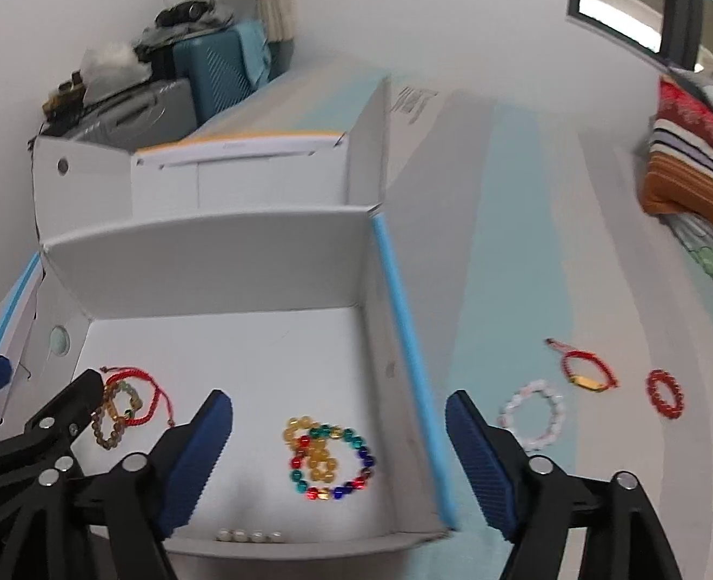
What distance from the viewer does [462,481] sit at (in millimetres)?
231

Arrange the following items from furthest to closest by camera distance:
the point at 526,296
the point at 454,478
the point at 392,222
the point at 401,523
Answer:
the point at 392,222, the point at 526,296, the point at 454,478, the point at 401,523

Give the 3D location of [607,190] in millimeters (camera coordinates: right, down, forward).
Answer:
(663, -274, 665)

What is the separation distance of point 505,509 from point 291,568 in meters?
0.21

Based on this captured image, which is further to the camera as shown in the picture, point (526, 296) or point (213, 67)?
point (213, 67)

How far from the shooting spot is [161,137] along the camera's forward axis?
0.71 metres

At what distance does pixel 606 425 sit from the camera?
0.26 meters

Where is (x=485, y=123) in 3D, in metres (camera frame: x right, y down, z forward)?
(0.369, -0.477, 0.813)

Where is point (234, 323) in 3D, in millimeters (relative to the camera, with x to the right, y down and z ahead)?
(-124, 33, 322)

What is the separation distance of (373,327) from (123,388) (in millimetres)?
248

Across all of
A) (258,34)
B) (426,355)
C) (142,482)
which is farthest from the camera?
(258,34)

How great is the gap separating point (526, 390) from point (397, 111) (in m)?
0.79

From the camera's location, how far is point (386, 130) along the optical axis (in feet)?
0.82

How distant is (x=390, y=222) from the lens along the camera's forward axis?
0.46 metres

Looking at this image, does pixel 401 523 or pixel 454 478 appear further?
pixel 454 478

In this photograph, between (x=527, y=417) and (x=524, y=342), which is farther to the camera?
(x=524, y=342)

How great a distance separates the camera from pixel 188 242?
260 mm

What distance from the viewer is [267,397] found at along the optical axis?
272 millimetres

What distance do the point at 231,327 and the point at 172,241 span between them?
10.8 cm

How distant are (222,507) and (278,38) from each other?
129.9 cm

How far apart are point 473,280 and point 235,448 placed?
0.32 meters

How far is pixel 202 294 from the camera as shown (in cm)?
30.5

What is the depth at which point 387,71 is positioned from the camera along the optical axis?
1005mm
